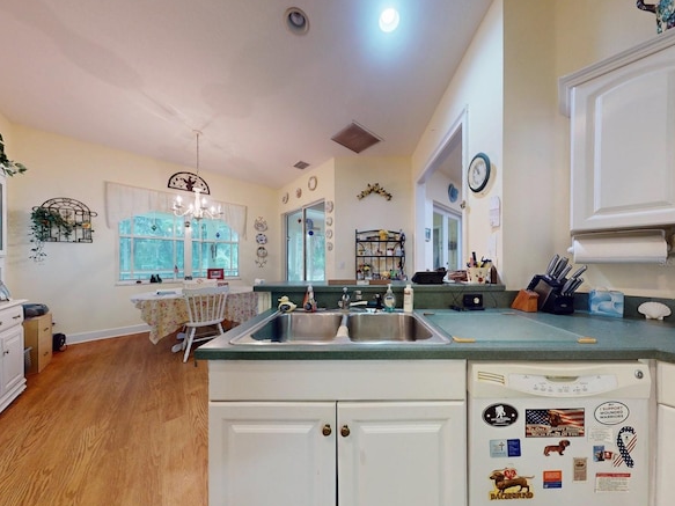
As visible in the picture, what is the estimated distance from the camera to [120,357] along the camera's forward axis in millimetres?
2866

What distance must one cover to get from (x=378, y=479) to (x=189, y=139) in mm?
4036

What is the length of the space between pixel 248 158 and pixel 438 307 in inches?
143

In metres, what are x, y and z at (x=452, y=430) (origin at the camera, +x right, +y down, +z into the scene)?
(0.39, 0.60, 0.81)

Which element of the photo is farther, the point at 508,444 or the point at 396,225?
the point at 396,225

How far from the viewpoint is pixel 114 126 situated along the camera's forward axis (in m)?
3.07

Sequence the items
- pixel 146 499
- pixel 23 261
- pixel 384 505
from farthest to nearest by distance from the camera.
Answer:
pixel 23 261, pixel 146 499, pixel 384 505

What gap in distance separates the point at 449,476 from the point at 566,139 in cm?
182

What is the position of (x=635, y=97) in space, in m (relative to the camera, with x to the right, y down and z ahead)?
(1.19, -0.61, 1.03)

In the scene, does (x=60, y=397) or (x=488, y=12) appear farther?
(x=60, y=397)

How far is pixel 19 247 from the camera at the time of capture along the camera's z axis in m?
3.01

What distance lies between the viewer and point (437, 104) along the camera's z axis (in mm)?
2604

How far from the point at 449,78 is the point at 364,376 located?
8.41ft

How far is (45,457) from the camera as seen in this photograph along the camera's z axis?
1349 mm

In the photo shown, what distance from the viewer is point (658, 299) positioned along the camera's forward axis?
119cm

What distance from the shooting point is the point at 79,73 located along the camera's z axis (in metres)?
2.25

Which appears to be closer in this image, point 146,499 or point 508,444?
point 508,444

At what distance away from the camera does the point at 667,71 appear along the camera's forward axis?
38.5 inches

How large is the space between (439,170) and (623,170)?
3.05 metres

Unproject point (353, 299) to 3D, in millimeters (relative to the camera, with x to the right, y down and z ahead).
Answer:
(97, 293, 1507)

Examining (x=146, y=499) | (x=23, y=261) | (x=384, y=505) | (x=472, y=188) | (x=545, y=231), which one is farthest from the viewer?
(x=23, y=261)

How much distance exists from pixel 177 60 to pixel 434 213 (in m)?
3.63

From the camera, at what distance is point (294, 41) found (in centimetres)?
191
